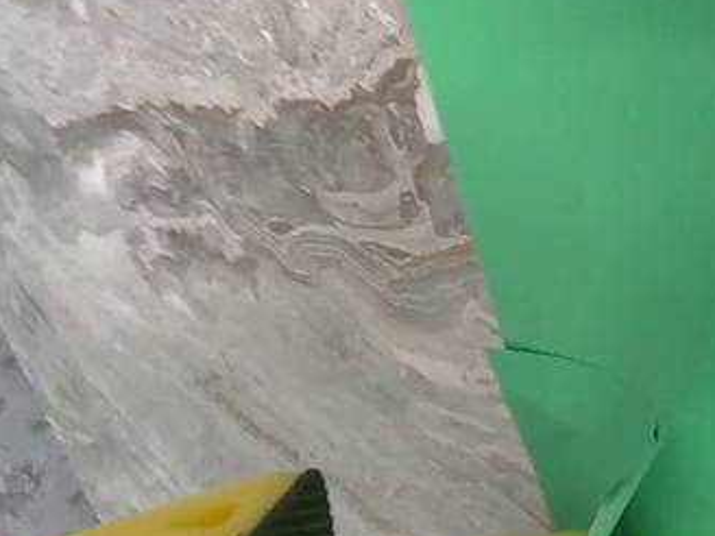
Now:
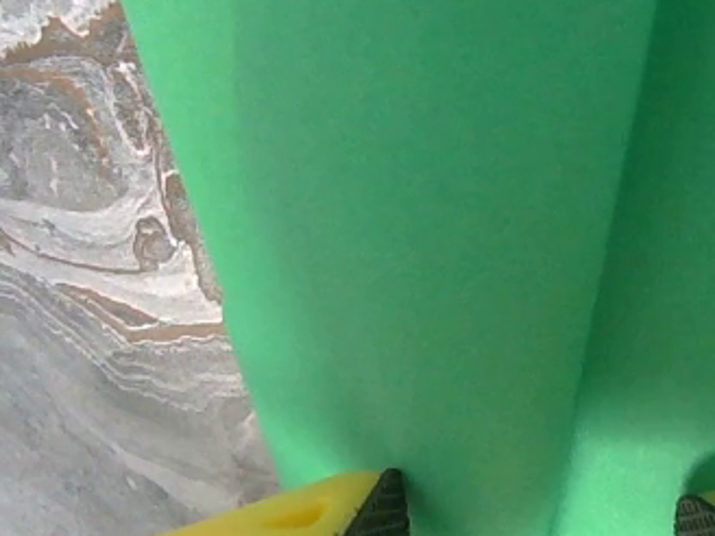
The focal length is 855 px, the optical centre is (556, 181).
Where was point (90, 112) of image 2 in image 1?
[375, 133]
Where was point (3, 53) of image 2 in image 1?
[332, 107]
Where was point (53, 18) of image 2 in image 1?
[356, 84]
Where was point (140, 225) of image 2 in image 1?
[402, 196]
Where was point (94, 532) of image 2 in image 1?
[382, 416]
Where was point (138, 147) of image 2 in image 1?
[400, 149]
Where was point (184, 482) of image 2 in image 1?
[432, 365]
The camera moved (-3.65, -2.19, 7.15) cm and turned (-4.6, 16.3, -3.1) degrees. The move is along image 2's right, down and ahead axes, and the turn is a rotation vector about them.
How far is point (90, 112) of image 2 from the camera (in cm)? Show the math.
Match in image 1: (375, 133)
Lens distortion: small
With the camera's turn undone = (375, 133) rotated by (4.6, -16.3, 3.1) degrees = (99, 36)
Disparity in y = 36 - 112 = -76 px
Pixels from centre = 36 - 181 = -145 px
Depth = (focal length × move down - pixels from centre × move ahead) / disparity = (855 × (-2.19) - (-145) × 7.15) / (-76) = (-1872.45 - (-1036.75)) / (-76) = -835.7 / (-76) = 11.0 cm
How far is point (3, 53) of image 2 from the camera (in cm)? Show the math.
Match in image 1: (332, 107)
Lens distortion: too large to triangulate
Depth ≈ 11.3 cm
